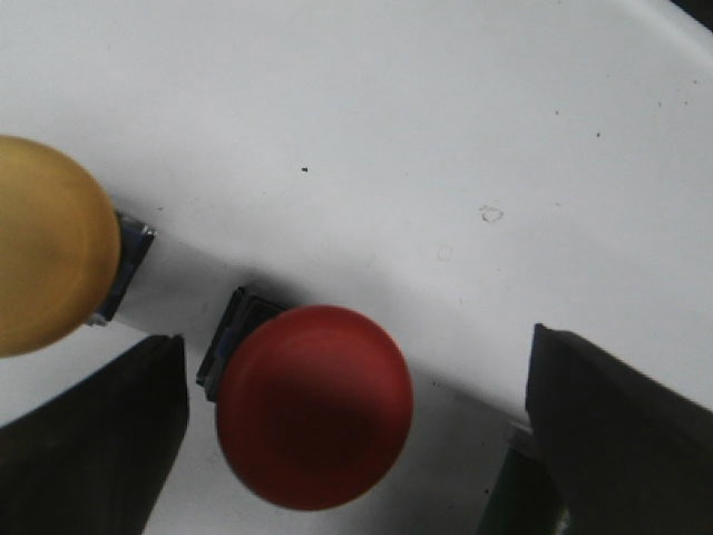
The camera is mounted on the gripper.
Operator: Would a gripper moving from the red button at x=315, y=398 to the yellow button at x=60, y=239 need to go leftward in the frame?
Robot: Yes.
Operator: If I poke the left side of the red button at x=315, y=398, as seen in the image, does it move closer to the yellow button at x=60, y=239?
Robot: No.
